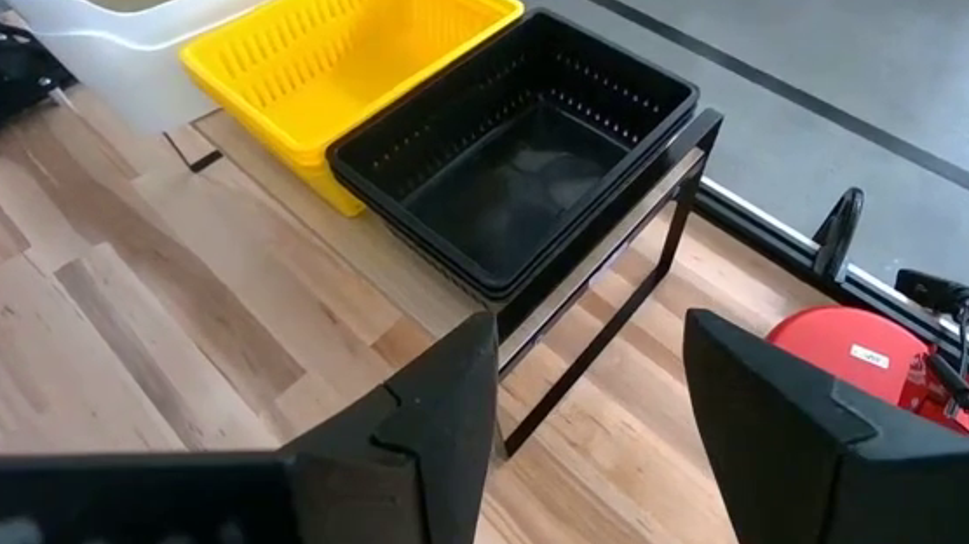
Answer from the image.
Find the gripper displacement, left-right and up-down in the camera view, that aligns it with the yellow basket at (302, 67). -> Needs 16.0 centimetres to the left and 3.4 centimetres up to point at the yellow basket at (302, 67).
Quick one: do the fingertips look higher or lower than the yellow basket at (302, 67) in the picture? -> In the picture, the fingertips appear lower than the yellow basket at (302, 67).
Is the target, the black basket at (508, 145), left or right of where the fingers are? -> Should be left.
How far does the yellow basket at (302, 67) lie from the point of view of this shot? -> It's 34.2 centimetres away.
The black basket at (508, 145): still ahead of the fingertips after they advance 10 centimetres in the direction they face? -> Yes.
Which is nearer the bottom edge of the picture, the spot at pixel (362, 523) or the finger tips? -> The spot at pixel (362, 523) is closer to the bottom edge than the finger tips.
